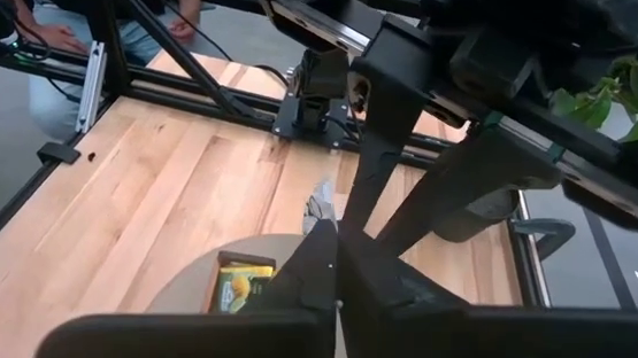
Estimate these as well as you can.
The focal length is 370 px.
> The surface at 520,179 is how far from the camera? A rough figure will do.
13 centimeters.
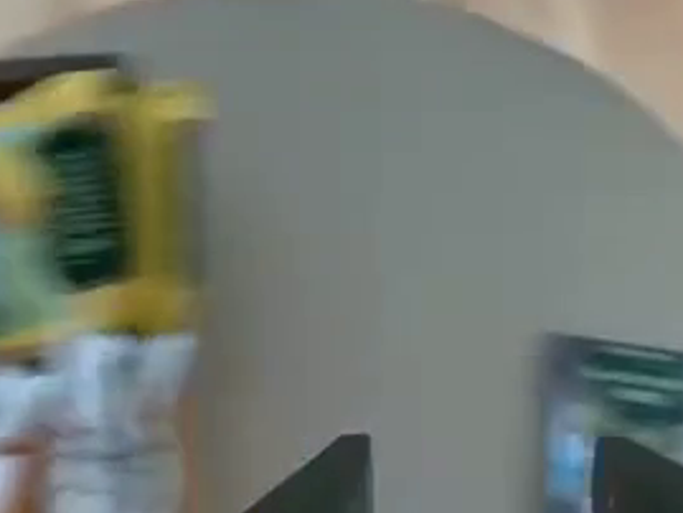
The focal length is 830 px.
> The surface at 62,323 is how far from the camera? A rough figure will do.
22 centimeters.
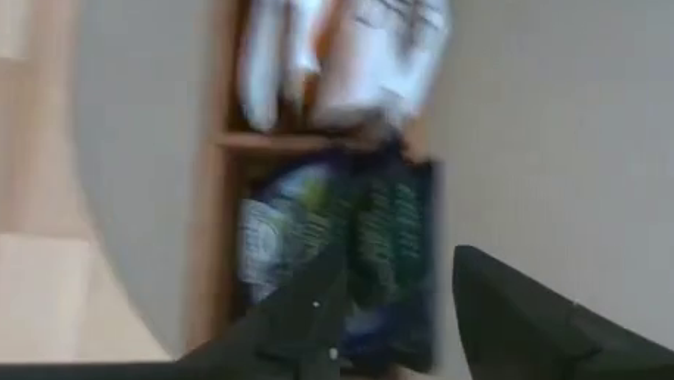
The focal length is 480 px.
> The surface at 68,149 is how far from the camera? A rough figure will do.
22 centimeters.
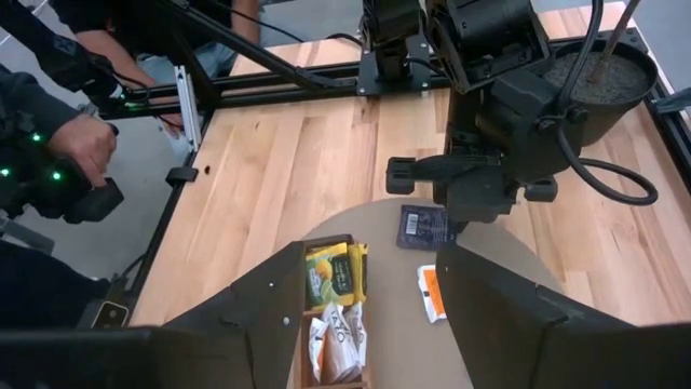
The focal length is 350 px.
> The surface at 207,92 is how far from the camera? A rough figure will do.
67 centimeters.
